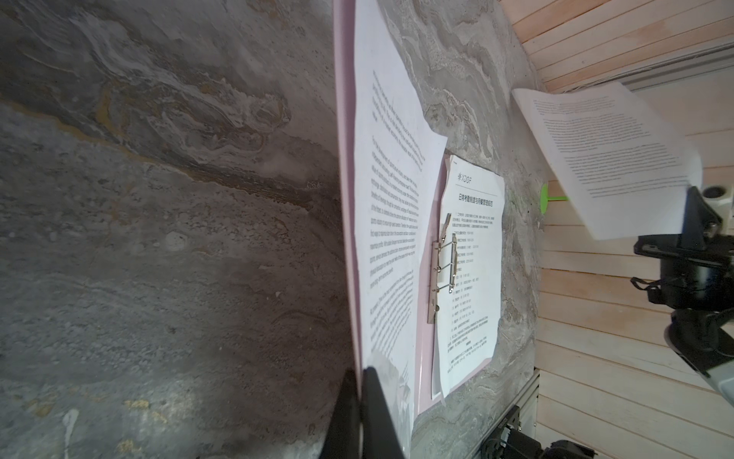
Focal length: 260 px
**The surface at (276,296) or the silver metal clip at (442,274), farther from camera?**
The silver metal clip at (442,274)

**Along the viewing direction, how far away is the surface at (184,105), in centimeters?**
14.3cm

**Calculate the distance from the surface at (276,296) to the silver metal clip at (442,274). [centimeters]**
22.7cm

**Depth comparison between the surface at (538,66) and the surface at (250,205): which is farther?**
The surface at (538,66)

**What distance is the surface at (273,191) from the camera at, in centimeters?**
18.0cm

**How do the surface at (278,324) and the surface at (105,34) compare, which is closer to the camera?**
The surface at (105,34)

**What's the spatial distance between the surface at (250,205) and the surface at (538,66), in centimeters?**
76.1cm

